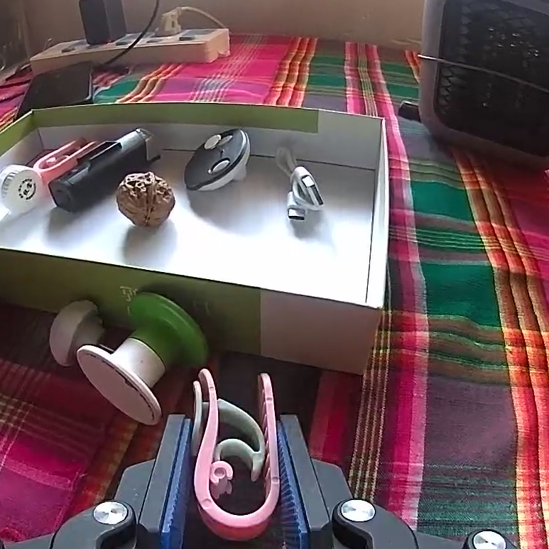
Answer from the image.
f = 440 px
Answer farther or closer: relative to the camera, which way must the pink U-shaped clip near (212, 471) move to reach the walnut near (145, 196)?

farther

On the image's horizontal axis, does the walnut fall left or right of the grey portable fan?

left

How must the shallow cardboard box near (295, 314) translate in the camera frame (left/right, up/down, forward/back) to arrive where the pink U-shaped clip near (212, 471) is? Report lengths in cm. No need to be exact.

left: 2, down: 4, back: 3

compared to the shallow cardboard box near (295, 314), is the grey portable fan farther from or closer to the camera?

farther

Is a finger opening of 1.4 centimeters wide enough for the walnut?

no

